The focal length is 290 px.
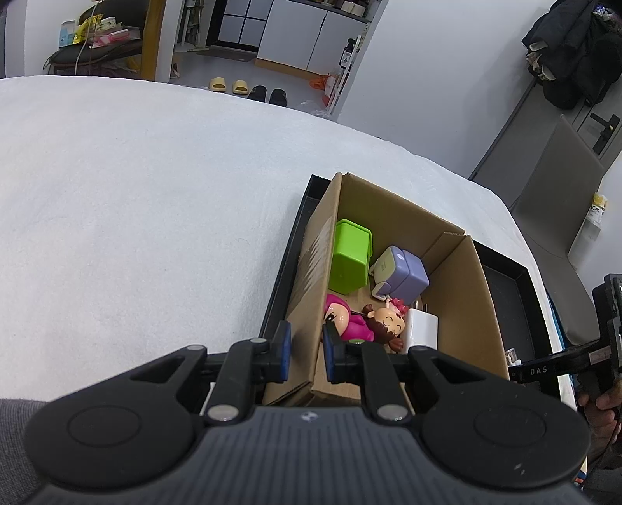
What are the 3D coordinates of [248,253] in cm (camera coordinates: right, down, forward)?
(-5.8, -0.9, 28.1)

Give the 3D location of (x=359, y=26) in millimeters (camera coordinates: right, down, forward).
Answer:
(418, -1884, 1736)

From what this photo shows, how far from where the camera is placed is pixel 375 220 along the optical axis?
270 millimetres

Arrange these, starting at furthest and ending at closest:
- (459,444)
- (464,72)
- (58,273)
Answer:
(464,72) > (58,273) > (459,444)

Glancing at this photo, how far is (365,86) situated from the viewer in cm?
122.8

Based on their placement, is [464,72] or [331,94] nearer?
[464,72]

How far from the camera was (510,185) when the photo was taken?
112.8 centimetres

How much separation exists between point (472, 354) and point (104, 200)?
1.294 feet

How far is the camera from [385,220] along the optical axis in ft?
0.882

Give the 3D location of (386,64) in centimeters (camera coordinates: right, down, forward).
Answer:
(37.8, -94.5, 112.0)

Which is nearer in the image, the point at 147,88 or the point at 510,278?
the point at 510,278

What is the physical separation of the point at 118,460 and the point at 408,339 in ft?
0.780

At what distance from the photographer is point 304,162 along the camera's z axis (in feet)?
1.406

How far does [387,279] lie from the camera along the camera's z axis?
0.260 m

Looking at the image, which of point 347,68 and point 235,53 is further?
point 235,53

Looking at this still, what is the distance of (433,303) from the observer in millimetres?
277

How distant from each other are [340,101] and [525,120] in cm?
100.8

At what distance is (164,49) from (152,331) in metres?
1.694

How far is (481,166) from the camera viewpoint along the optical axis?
4.629 ft

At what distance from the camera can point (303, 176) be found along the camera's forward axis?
40.0cm

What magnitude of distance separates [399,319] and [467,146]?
1557mm

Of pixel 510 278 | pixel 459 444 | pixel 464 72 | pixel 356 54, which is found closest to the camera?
pixel 459 444

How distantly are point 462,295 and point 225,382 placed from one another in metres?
0.235
